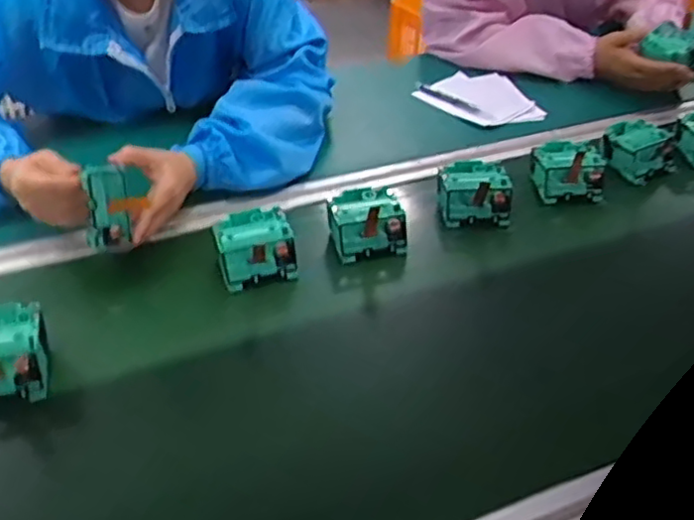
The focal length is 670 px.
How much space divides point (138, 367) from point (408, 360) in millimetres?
242

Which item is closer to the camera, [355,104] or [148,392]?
[148,392]

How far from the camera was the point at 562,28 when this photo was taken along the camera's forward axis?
0.942 metres

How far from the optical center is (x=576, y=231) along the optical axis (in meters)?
0.714

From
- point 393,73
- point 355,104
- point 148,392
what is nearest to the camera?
point 148,392

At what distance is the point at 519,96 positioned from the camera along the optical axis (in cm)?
91.8

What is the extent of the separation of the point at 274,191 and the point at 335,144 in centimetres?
14.5

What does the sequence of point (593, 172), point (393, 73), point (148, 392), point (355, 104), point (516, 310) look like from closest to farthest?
point (148, 392) < point (516, 310) < point (593, 172) < point (355, 104) < point (393, 73)

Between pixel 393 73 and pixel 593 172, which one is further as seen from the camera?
pixel 393 73

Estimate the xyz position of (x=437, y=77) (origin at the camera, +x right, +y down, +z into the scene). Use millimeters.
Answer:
(131, -262, 966)

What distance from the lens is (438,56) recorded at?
102.1 centimetres

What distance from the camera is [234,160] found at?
0.747 metres

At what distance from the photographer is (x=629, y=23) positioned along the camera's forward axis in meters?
1.079

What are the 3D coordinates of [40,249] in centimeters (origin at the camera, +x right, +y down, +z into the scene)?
(-31.9, -1.1, 69.6)

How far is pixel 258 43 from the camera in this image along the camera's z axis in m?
0.823

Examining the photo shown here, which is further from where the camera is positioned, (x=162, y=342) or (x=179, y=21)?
(x=179, y=21)

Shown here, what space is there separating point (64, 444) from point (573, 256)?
509mm

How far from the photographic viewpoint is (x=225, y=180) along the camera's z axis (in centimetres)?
75.2

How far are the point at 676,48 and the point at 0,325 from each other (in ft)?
2.823

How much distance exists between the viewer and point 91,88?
0.821 meters

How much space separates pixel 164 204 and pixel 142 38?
264 millimetres

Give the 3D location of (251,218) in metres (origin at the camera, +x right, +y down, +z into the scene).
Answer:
(-0.097, -0.042, 0.679)

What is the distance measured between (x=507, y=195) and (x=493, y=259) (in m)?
0.075
